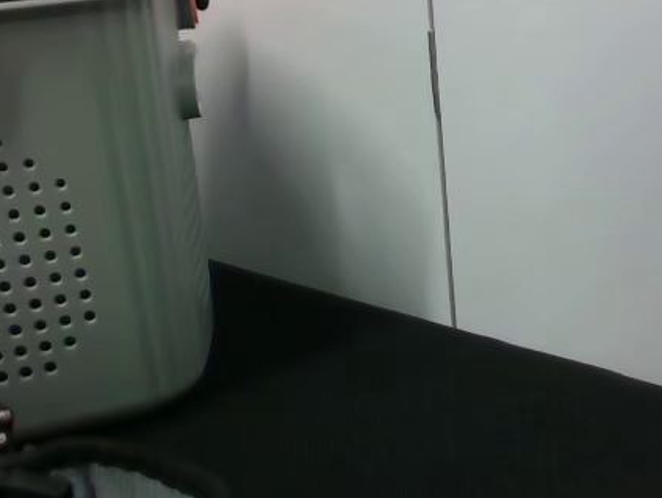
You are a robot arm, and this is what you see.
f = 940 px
### What's the distance to the box @ (52, 218) from the camera position? A rough figure will do.
17 in

### What's the distance to the spot at (177, 345) from the camera position? A rough figure will do.
19 in

### What's the distance to the spot at (312, 113) from the camera position? A rough figure will do.
24 in

### What's the distance to the spot at (438, 91) from the camera position? A rough figure will do.
21 in

### What's the distance to the spot at (161, 143) from the camera position? A rough figure will do.
17 in

### What's the distance to the spot at (157, 481) from the camera position? A rough figure will do.
17 in

### Estimate the camera's range to the spot at (313, 481). A rough figure will do.
17 in

